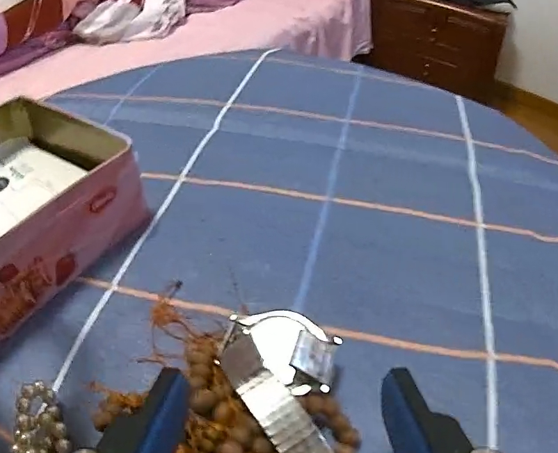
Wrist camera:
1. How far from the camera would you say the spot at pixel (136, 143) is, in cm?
The spot at pixel (136, 143) sits about 29.1cm away.
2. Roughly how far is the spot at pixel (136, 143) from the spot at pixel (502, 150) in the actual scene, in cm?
They're about 26.7cm apart.
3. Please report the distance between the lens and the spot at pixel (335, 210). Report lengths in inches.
Looks like 9.4in.
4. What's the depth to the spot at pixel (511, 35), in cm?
Maybe 159.8cm.
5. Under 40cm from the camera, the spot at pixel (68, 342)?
Yes.
